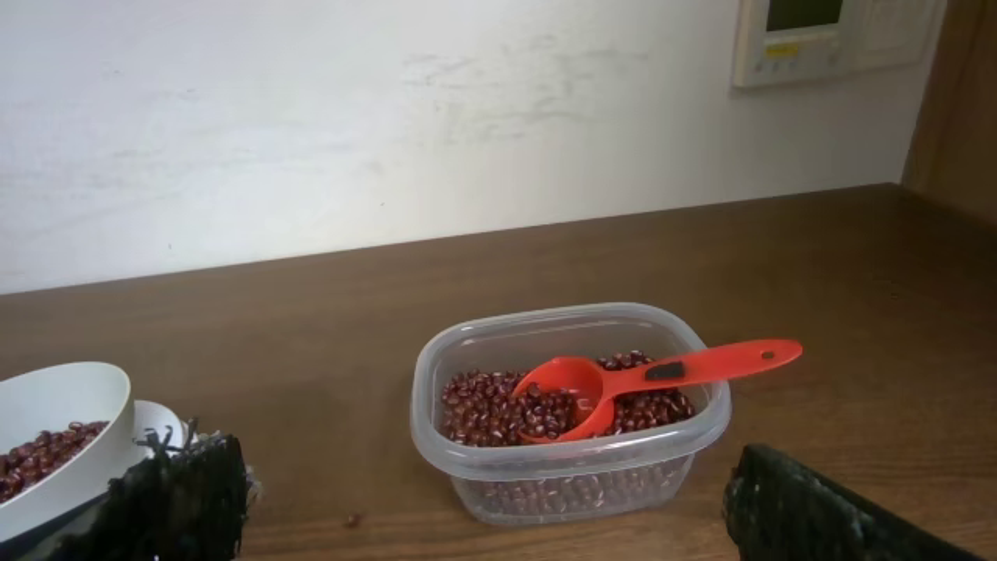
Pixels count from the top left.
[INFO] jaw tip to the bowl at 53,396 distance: 0.34 m.
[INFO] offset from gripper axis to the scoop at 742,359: 0.12 m right / 0.07 m down.
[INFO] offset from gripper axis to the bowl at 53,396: 0.27 m left / 0.12 m down.
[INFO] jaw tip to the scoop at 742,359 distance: 0.20 m.
